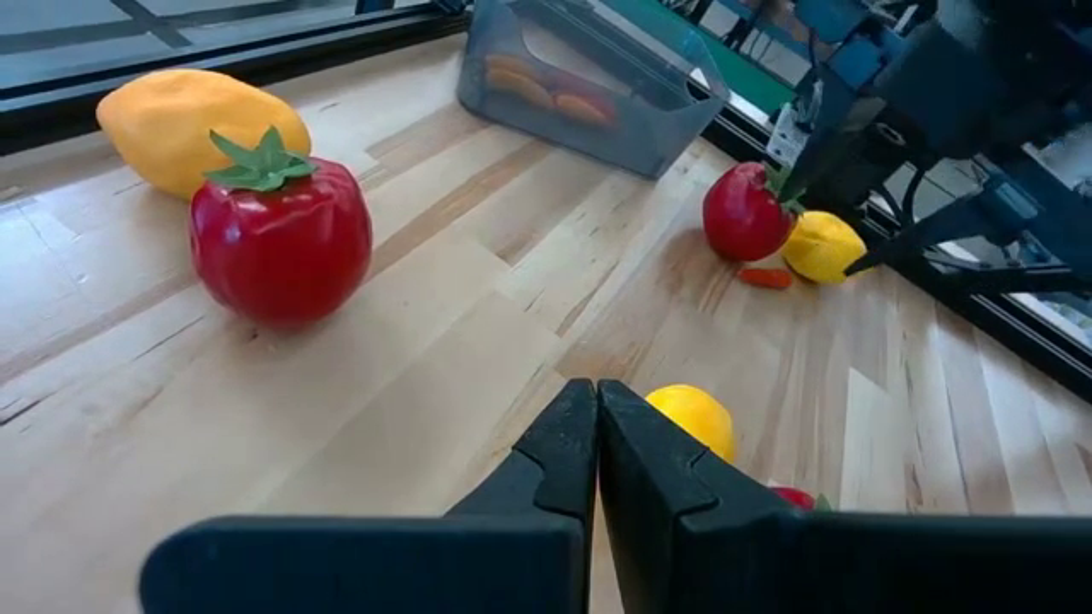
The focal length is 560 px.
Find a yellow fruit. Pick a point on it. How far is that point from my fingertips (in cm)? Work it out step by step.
Where the fingertips would meet: pixel (600, 408), depth ~ 11.0 cm
Yellow fruit: pixel (161, 111), depth ~ 21.4 cm
Forward = object depth - fingertip depth = 21.4 - 11.0 = 10.4 cm
Right of the fingertips ~ -16.2 cm
Down from the fingertips ~ -9.7 cm
Total distance = sqrt(forward**2 + right**2 + down**2) = sqrt(10.4**2 + (-16.2)**2 + (-9.7)**2) = 21.6 cm
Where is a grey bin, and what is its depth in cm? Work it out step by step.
Pixel: (589, 91)
Opposite edges: (467, 53), (716, 110)
Apparent size = sqrt((716 - 467)**2 + (110 - 53)**2) = 255 px
True size ~ 18.3 cm
Distance from the camera = focal length * true size / apparent size = 560 * 18.3 / 255 = 40.2 cm
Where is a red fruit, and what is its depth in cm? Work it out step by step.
Pixel: (748, 220)
Opposite edges: (721, 178), (767, 254)
Apparent size = sqrt((767 - 721)**2 + (254 - 178)**2) = 89 px
True size ~ 6.3 cm
Distance from the camera = focal length * true size / apparent size = 560 * 6.3 / 89 = 39.6 cm
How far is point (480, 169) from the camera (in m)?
0.360
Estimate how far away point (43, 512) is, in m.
0.161
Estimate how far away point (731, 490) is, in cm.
6.3
